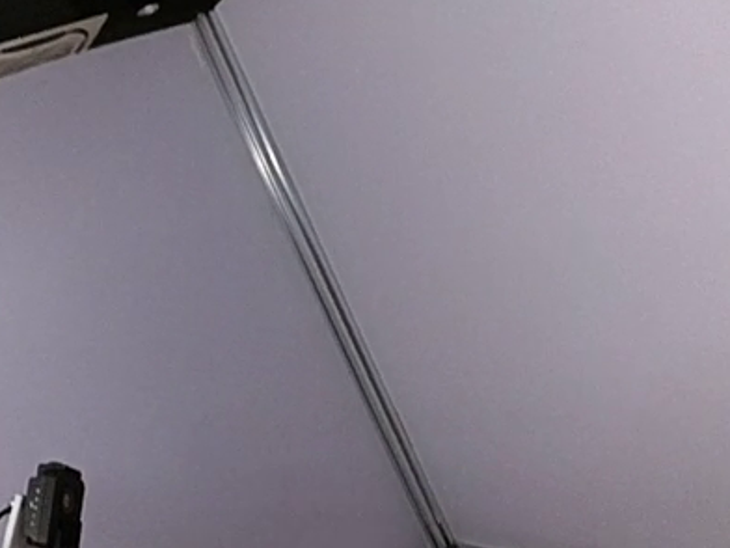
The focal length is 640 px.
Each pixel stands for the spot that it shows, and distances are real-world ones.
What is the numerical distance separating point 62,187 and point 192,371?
0.302 meters

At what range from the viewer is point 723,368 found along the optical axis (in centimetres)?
58.5

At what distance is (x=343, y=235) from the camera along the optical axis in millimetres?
920

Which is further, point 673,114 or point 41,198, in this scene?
point 41,198

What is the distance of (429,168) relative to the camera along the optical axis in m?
0.760

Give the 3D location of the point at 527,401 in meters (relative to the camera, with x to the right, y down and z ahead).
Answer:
(0.209, 0.163, 0.796)

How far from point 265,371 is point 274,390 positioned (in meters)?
0.031

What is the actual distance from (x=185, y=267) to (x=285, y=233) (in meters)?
0.176

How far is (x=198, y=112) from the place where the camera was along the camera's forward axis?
911mm

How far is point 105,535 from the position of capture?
2.345ft

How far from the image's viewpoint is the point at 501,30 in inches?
24.23

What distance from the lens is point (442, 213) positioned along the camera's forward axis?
0.775 metres

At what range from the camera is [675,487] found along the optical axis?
2.222 feet

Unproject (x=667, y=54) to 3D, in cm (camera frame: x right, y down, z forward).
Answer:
(27.0, -19.5, 50.9)

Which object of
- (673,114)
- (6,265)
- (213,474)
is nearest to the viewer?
(673,114)

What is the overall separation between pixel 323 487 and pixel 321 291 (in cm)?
29.7

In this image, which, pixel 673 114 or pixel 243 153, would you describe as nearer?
pixel 673 114

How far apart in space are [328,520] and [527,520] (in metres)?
0.299

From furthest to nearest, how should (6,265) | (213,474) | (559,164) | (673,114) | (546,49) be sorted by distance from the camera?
(213,474) → (6,265) → (559,164) → (546,49) → (673,114)

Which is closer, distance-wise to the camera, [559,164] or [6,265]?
[559,164]

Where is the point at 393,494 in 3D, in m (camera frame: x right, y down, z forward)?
(0.048, 0.360, 1.009)

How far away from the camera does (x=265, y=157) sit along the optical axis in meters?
0.946

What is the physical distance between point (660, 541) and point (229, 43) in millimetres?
928
